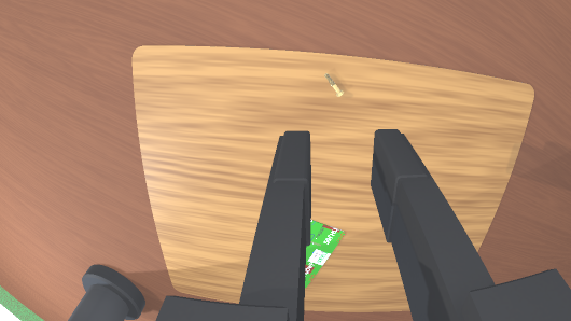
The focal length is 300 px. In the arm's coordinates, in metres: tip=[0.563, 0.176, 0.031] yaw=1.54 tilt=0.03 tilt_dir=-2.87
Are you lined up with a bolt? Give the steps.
Bolt: at (334, 85)
Where the gripper would land: (331, 98)
Error right in the picture: about 0.002 m
Error up in the picture: about 0.010 m
Picture right, in the arm's axes = (cos(yaw), sin(yaw)) = (cos(1.54), sin(1.54)) = (0.031, 1.000)
Picture up, in the arm's axes = (-sin(yaw), cos(yaw)) = (-1.000, 0.031)
Move = error right * picture right + error up * picture up = 0.002 * (0.031, 1.000) + 0.010 * (-1.000, 0.031) = (-0.010, 0.002) m
Target = tip + move = (0.563, 0.176) + (-0.010, 0.002) = (0.553, 0.178) m
Length of the move = sqrt((-0.010)^2 + 0.002^2) = 0.010 m
Lined up (within 0.02 m)? 0.010 < 0.02, so yes
